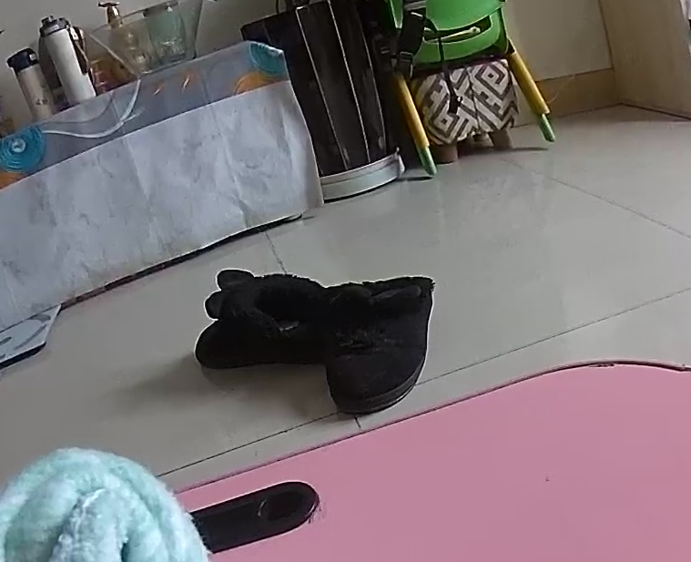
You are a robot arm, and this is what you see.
- For the point at column 607, row 48 and the point at column 90, row 436, whose distance to the camera is larger?
- The point at column 607, row 48
- What depth does the camera see the point at column 147, row 45 at?
- 154 centimetres
- Could you estimate how far the point at column 302, row 63 is from the camera?
- 147 centimetres
